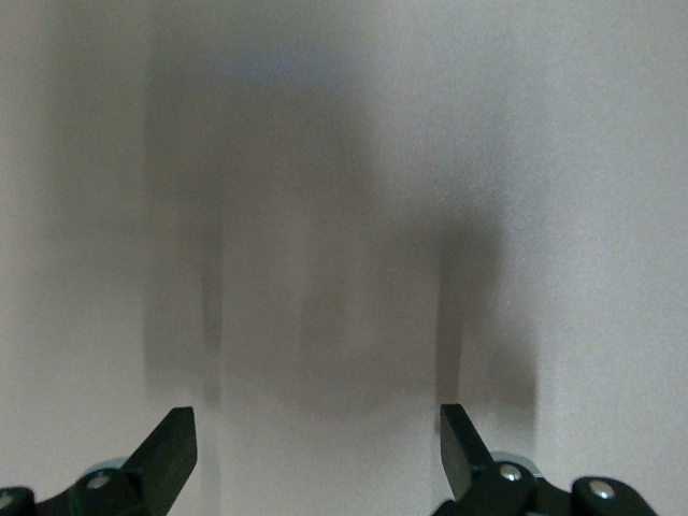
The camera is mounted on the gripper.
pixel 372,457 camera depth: 0.16 meters.
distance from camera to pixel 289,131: 0.16 meters.
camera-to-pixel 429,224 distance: 0.15 meters.
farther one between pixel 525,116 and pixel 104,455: Pixel 104,455.
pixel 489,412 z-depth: 0.15 meters.
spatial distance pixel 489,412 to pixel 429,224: 0.07 meters.
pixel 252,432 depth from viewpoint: 0.17 meters.
